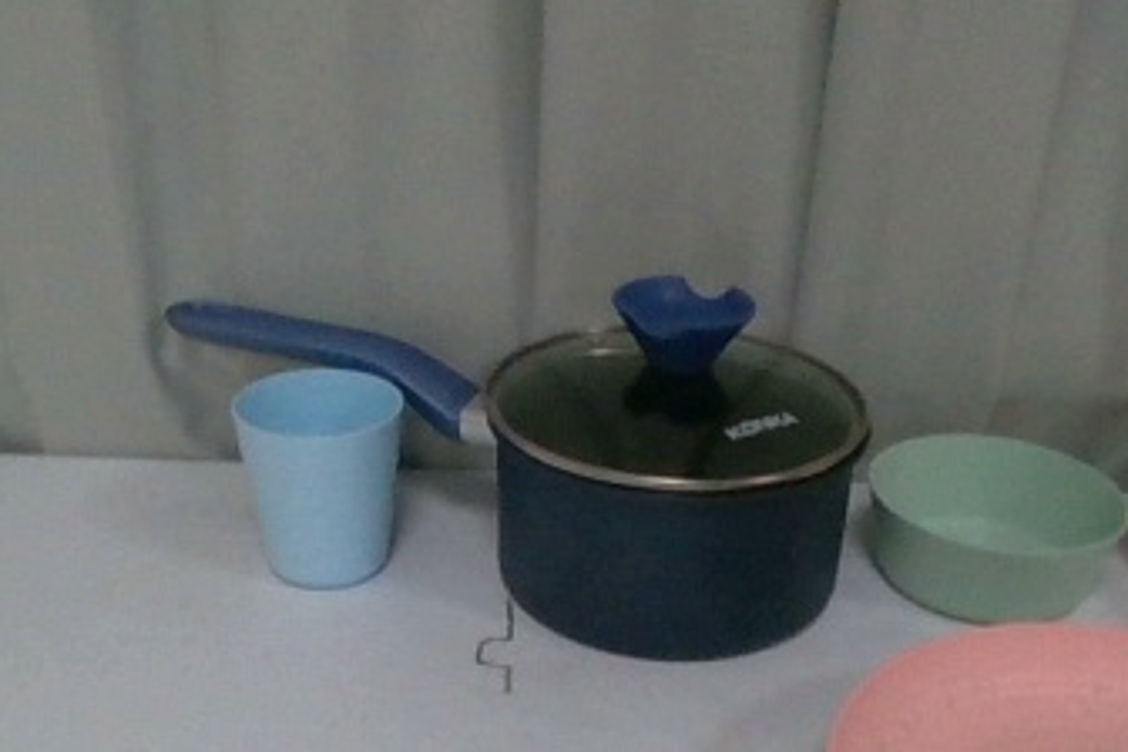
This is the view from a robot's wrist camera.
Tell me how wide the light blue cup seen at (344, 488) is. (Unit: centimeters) 6.4 cm.
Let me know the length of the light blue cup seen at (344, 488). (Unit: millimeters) 104 mm.
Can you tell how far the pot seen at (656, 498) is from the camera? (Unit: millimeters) 532 mm.
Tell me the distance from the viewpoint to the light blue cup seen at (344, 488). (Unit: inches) 23.5 in.
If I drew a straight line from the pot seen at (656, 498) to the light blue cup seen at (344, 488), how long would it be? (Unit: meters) 0.148 m.
